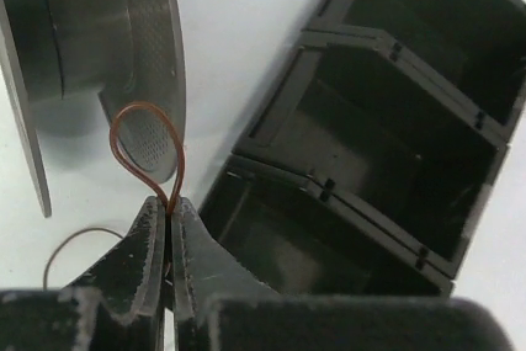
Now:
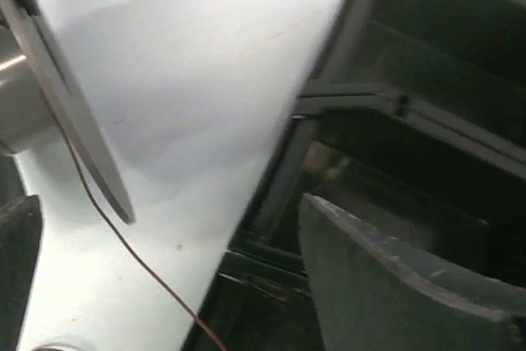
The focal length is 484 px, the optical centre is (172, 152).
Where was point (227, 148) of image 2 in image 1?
[231, 65]
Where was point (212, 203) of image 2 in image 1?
[214, 112]
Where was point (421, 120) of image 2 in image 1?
[406, 66]
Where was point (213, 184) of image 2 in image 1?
[217, 95]
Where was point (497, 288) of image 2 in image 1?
on the gripper
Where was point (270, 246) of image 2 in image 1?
[273, 153]
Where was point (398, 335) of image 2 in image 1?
on the gripper
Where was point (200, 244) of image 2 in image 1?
[200, 146]
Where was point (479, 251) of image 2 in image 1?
[411, 180]
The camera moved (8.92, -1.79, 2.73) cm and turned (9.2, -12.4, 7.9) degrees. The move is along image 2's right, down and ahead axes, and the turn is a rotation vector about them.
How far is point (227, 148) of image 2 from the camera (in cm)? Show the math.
In image 1: (231, 65)
Lens distortion: small
With the camera's turn undone = (231, 65) rotated by (-9.2, 12.4, -7.9) degrees = (332, 127)
Parallax in x = 332 - 227 = 105 px
Pixels from centre = 332 - 172 = 160 px
Depth = (focal length * move right - pixels from centre * move ahead) / parallax = (484 * 8.92 - 160 * 2.73) / 105 = (4317.28 - 436.8) / 105 = 3880.48 / 105 = 37.0 cm
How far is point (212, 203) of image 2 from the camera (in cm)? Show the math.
In image 1: (214, 112)
Lens distortion: small
With the camera's turn undone = (214, 112) rotated by (-9.2, 12.4, -7.9) degrees = (322, 177)
Parallax in x = 322 - 212 = 110 px
Pixels from centre = 322 - 172 = 150 px
Depth = (focal length * move right - pixels from centre * move ahead) / parallax = (484 * 8.92 - 150 * 2.73) / 110 = (4317.28 - 409.5) / 110 = 3907.78 / 110 = 35.5 cm
